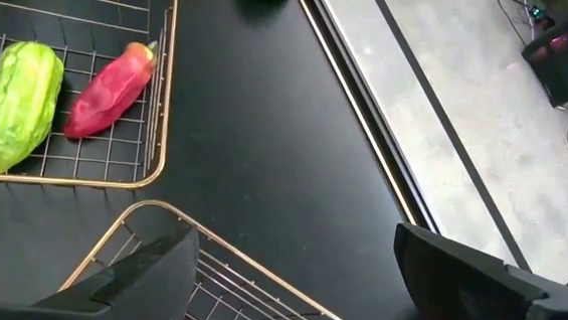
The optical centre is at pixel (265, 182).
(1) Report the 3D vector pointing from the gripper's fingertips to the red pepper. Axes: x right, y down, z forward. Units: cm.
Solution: (-17.6, -11.2, 22.0)
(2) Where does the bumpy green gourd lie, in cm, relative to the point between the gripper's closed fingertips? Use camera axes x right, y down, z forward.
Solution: (-23.5, -9.0, 17.7)
